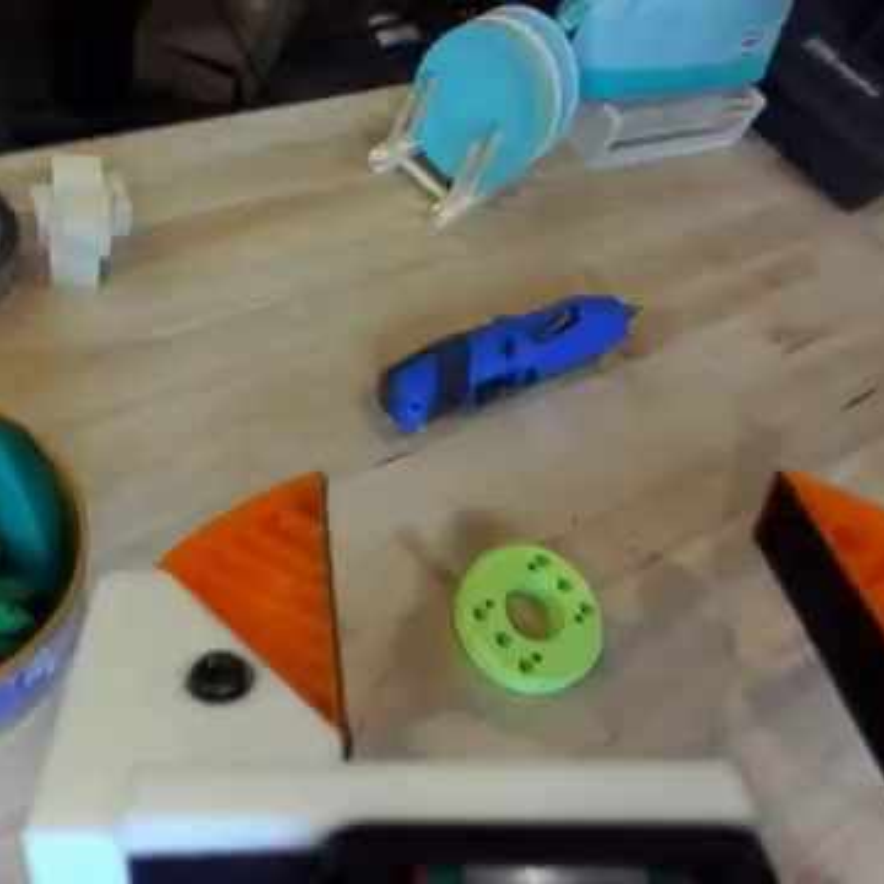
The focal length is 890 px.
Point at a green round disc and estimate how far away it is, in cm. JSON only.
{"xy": [531, 664], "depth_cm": 51.0}
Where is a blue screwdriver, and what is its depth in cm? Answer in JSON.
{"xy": [499, 357], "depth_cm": 59.3}
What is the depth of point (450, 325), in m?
0.650
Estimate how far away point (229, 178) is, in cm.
67.0
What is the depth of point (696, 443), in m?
0.649
